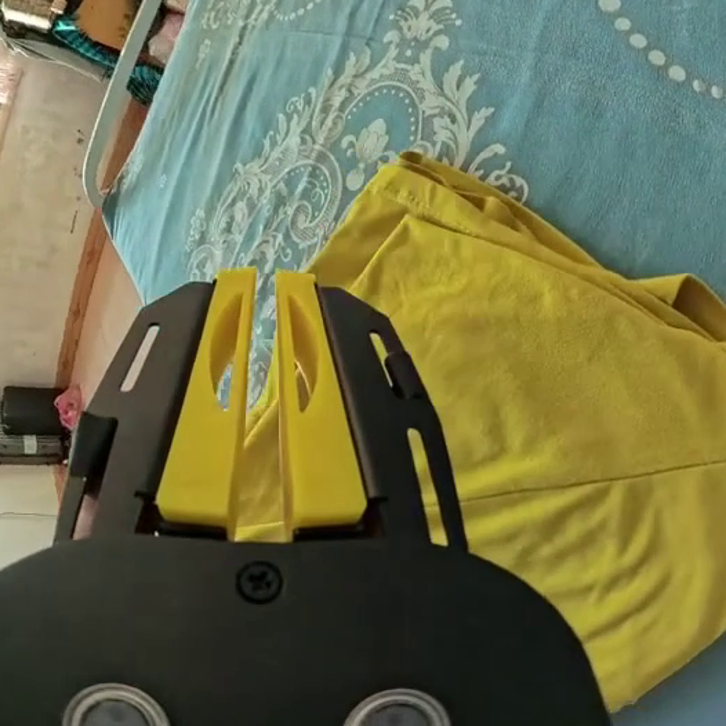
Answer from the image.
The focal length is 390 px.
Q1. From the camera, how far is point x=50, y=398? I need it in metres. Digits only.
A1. 3.182

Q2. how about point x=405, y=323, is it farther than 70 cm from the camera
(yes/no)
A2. No

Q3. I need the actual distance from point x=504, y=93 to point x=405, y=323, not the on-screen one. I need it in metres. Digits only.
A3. 0.193

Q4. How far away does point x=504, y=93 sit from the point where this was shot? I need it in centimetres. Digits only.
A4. 24.6

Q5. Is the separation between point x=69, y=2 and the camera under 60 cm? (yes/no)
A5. No

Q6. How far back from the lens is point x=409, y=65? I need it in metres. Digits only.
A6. 0.292

